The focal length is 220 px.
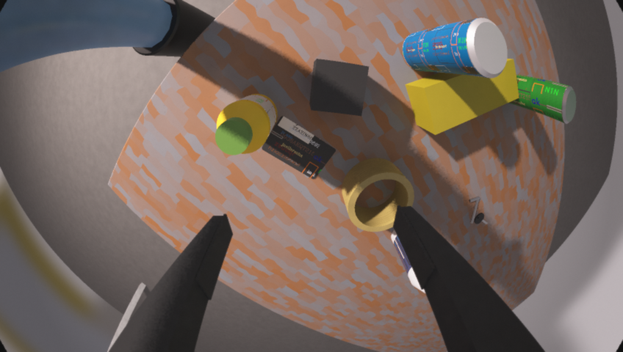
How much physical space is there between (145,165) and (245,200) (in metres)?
0.18

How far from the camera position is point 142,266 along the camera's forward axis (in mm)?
1488

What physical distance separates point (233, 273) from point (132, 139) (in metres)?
0.32

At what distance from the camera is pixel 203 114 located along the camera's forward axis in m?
0.26

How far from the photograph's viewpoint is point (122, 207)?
119.5 centimetres

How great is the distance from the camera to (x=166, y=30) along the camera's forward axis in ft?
0.60

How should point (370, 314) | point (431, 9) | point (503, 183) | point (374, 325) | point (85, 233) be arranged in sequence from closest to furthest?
1. point (431, 9)
2. point (503, 183)
3. point (370, 314)
4. point (374, 325)
5. point (85, 233)

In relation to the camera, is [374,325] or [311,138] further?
[374,325]

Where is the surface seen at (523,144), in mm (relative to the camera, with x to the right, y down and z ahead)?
(433, -65, 294)

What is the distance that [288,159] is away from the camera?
11.59 inches

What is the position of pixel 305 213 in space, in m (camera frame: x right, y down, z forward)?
(-0.009, 0.057, 0.336)

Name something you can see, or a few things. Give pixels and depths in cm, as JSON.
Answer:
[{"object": "block", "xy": [459, 97], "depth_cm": 21.1}, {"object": "cube", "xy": [338, 87], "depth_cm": 20.6}, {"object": "hex key", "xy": [474, 207], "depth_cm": 35.0}, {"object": "can", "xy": [458, 49], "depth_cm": 13.0}, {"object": "card", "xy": [297, 147], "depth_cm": 28.7}, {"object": "bottle", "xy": [245, 125], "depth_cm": 17.0}]

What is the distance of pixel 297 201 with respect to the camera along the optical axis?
32.6 cm

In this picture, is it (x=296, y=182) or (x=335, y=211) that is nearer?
(x=296, y=182)

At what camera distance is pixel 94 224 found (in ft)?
4.17

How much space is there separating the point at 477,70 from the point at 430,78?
0.12 metres

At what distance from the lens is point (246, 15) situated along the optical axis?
0.681 ft

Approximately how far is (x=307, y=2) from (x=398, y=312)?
72.5 centimetres
